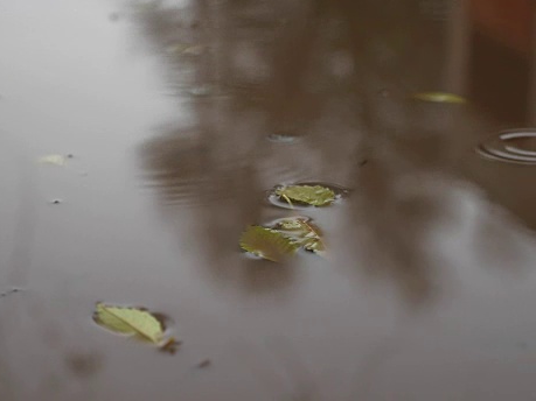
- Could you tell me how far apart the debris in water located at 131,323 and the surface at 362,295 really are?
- 6.1 inches
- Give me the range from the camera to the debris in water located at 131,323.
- 34.3 inches
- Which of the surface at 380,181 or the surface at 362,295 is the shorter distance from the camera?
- The surface at 362,295
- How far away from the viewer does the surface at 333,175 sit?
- 41.4 inches
